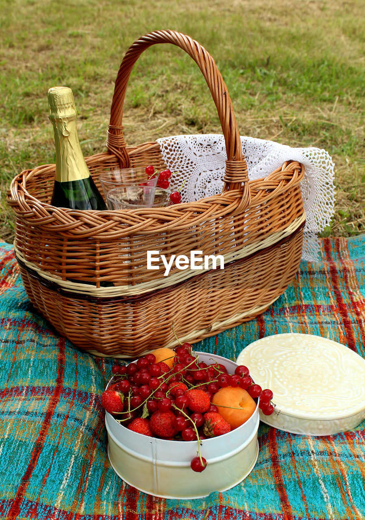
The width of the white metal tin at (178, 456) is 165 mm.
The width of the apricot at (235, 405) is 48 mm.
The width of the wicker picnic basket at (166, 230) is 381 mm.
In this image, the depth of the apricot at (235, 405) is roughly 781 mm.
